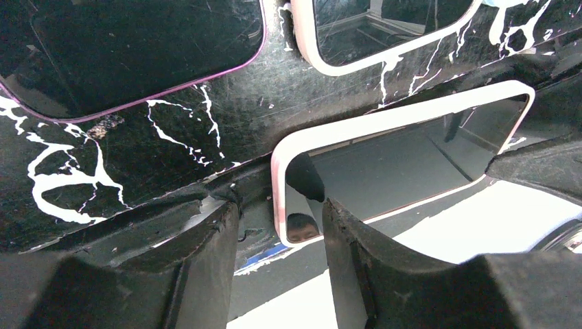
the phone at column 118, row 51 side-to-side offset - 42 mm to the left
